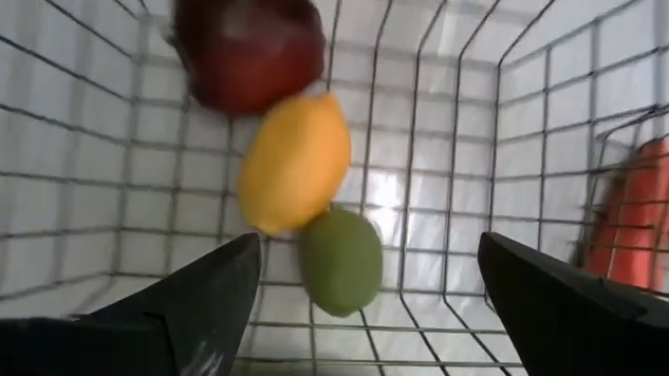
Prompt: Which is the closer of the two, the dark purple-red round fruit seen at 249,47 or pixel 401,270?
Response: The dark purple-red round fruit seen at 249,47

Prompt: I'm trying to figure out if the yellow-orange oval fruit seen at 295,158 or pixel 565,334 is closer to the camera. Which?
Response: Pixel 565,334

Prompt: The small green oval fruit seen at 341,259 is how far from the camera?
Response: ~17.9 cm

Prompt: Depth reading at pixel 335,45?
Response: ~23.0 cm

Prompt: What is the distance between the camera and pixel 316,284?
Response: ~18.0 cm

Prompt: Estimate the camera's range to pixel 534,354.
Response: ~8.1 cm

